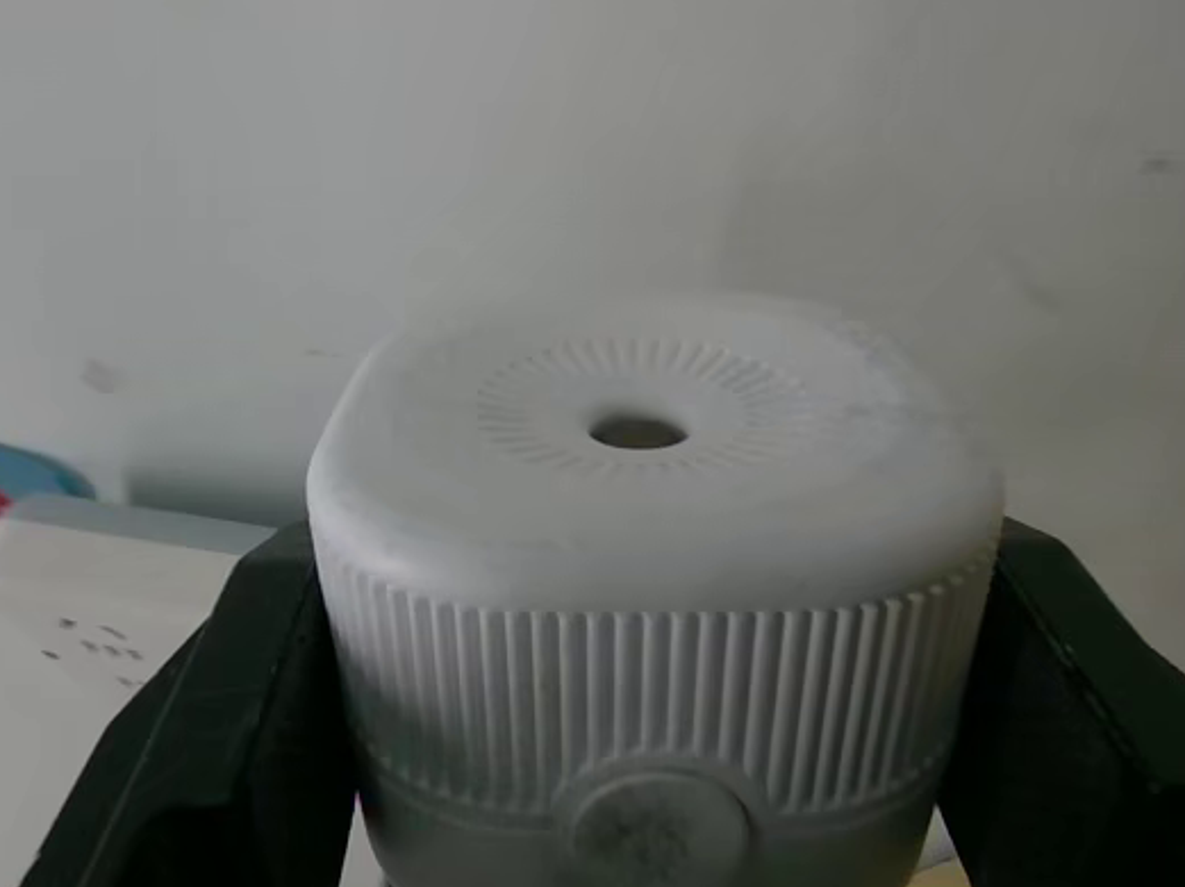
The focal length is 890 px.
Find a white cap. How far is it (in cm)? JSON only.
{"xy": [653, 549], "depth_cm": 5.9}
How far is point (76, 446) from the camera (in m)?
0.232
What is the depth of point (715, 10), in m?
0.137
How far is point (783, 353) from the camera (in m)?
0.087
